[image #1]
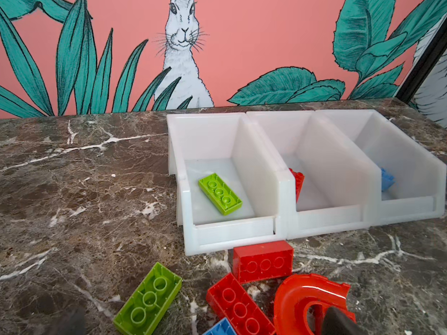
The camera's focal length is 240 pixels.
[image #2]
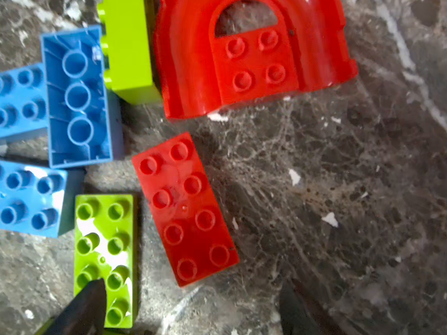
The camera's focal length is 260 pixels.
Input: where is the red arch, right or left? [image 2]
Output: right
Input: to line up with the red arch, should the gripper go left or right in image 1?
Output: right
